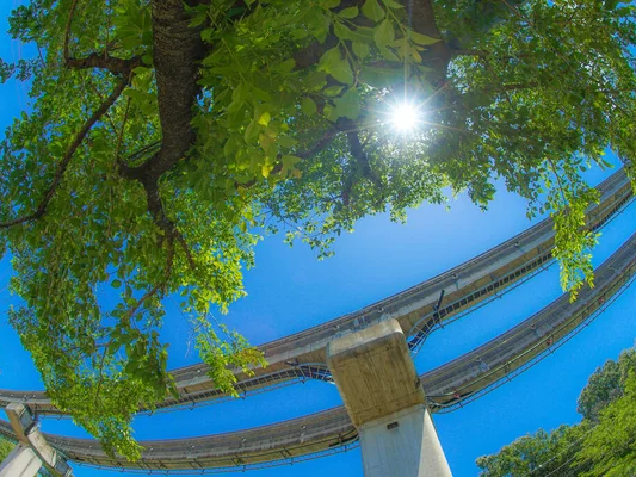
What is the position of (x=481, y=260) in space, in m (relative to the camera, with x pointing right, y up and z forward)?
(6.00, -0.81, 17.92)

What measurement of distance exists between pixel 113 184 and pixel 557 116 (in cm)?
528

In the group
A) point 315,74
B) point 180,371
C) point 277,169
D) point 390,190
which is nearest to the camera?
point 315,74

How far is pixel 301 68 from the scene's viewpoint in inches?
197

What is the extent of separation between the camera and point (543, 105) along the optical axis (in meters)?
6.58

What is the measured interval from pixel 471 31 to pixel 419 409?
7124mm

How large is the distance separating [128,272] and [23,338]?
3.49m

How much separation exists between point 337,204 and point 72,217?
841cm

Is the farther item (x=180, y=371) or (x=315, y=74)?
(x=180, y=371)

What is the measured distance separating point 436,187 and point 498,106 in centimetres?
585

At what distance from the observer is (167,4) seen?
3087mm

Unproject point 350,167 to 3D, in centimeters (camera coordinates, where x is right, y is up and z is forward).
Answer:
(81, 178, 1230)

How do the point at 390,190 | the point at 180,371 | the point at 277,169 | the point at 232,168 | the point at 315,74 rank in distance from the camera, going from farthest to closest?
the point at 180,371 > the point at 390,190 > the point at 277,169 > the point at 232,168 > the point at 315,74

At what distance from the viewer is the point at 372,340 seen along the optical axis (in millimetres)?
9356

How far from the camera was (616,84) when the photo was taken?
5738mm

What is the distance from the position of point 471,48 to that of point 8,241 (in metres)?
5.70

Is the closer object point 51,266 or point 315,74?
point 315,74

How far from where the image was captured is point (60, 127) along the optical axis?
5.72m

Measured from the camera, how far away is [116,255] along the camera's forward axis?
4.58m

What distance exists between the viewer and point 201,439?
75.8ft

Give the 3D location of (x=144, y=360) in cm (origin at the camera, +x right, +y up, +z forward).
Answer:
(-154, -109, 439)

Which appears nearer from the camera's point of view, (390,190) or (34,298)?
(34,298)

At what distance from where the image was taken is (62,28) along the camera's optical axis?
4.70 metres
